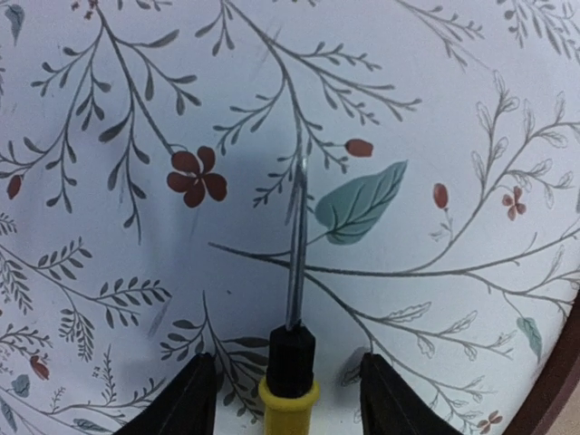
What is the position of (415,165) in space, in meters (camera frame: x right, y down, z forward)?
(0.040, -0.015, 0.090)

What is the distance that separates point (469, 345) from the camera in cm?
9.6

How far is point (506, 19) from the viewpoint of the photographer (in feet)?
0.276

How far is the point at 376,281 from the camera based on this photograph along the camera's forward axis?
9.3 cm

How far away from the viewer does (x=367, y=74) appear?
87 mm

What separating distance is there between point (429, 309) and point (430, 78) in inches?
3.02

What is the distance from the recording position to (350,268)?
0.092 metres

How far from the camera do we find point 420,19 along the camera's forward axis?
85 mm

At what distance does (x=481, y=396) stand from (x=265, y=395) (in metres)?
0.095

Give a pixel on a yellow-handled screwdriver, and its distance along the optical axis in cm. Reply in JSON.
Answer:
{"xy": [290, 363], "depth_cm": 7.8}

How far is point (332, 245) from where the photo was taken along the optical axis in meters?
0.091

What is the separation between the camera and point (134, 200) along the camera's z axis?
90 millimetres

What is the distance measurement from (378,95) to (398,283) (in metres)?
0.059

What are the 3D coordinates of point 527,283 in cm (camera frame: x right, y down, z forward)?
(9.4, 2.7, 9.4)

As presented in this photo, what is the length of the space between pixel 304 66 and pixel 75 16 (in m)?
0.092
